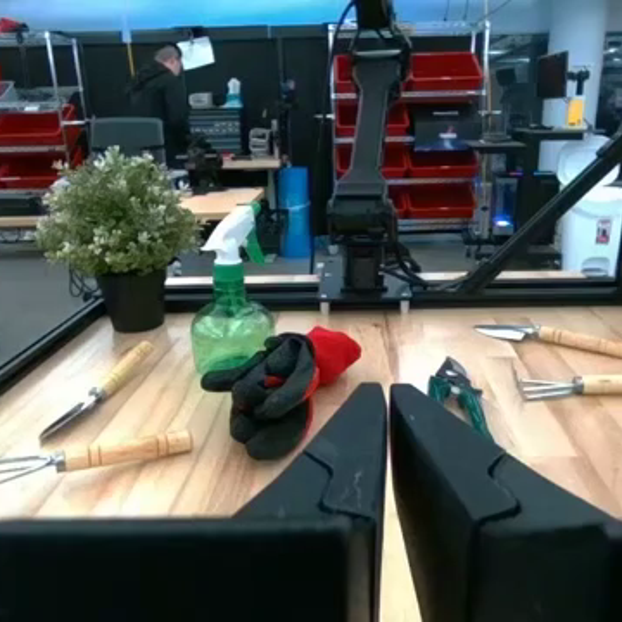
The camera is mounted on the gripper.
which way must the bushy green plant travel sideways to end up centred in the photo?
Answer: right
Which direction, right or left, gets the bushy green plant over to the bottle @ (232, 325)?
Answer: right
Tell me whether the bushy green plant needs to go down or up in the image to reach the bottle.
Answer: down
